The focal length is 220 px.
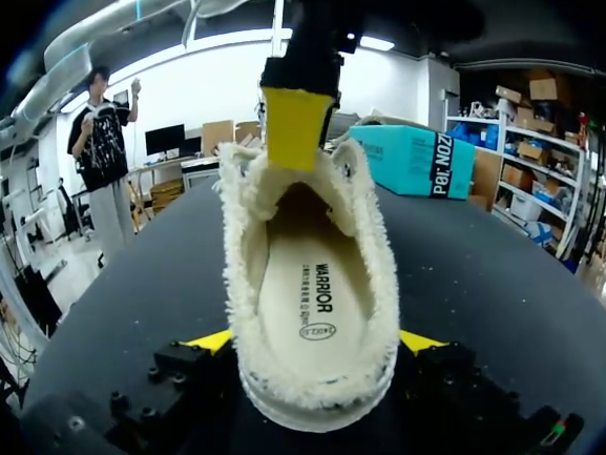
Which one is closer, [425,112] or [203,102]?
[203,102]

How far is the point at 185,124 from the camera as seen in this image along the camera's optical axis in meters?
2.639

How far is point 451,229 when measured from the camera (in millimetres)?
272

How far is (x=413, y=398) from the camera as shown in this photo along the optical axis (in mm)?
57

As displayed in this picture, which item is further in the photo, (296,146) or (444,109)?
(444,109)

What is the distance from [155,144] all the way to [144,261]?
124.47 inches

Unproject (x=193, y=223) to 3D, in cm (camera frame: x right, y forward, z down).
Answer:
(-15.9, 29.4, -0.9)

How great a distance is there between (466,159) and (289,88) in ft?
1.738

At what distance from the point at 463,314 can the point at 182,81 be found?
3729 mm

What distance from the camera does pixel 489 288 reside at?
14.8cm

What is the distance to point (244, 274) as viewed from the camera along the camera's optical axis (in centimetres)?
9.0

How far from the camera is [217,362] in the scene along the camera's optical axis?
0.227 ft

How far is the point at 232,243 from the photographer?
9.7 centimetres

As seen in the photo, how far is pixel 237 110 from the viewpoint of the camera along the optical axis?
2737mm

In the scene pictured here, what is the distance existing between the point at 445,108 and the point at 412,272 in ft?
13.647

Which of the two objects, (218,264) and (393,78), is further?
(393,78)

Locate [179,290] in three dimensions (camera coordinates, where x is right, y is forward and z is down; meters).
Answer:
(-0.104, 0.158, 0.050)
